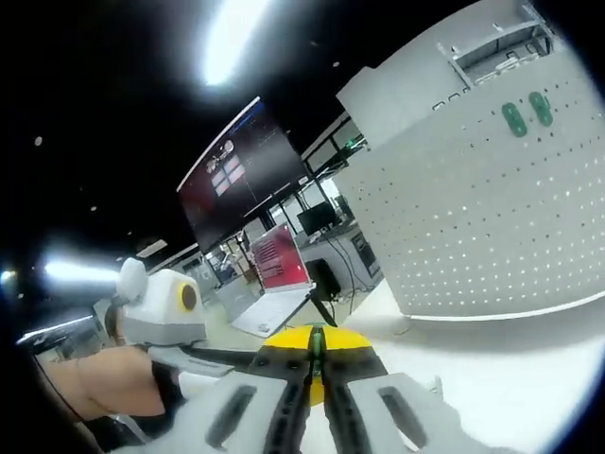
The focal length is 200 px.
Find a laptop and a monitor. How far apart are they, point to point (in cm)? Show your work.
Laptop: at (286, 283), depth ≈ 75.9 cm
Monitor: at (318, 217), depth ≈ 298.3 cm
Offset across the image ≈ 45.7 cm
Depth offset = 298.3 − 75.9 = 222.4 cm
Distance = √(offset across the image² + depth offset²) = √(45.7² + 222.4²) = 227.0 cm
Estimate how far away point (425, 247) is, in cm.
31.2
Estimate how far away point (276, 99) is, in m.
2.31
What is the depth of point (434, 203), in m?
0.27
